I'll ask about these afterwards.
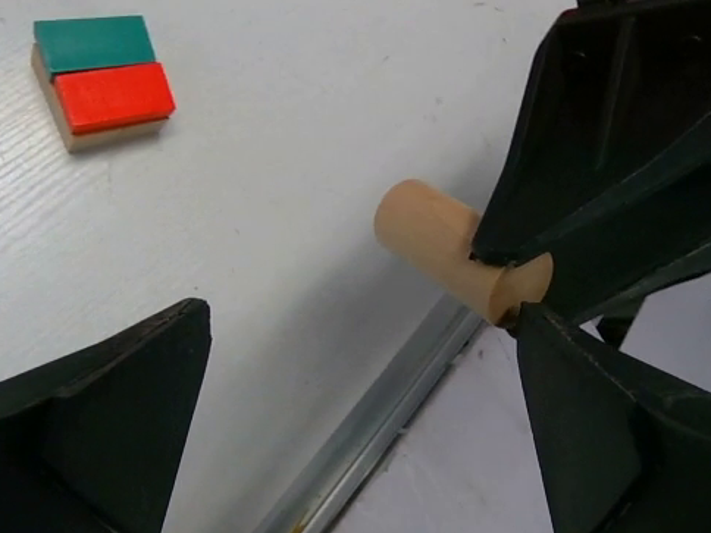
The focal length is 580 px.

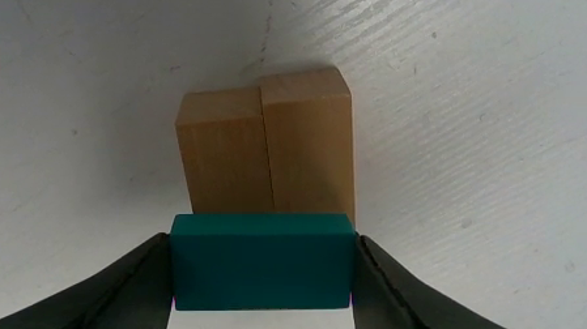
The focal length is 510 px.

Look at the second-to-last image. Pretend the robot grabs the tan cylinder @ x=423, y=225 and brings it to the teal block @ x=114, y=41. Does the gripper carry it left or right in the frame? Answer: left
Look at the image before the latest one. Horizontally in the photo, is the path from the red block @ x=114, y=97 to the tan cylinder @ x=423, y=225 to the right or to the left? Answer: right
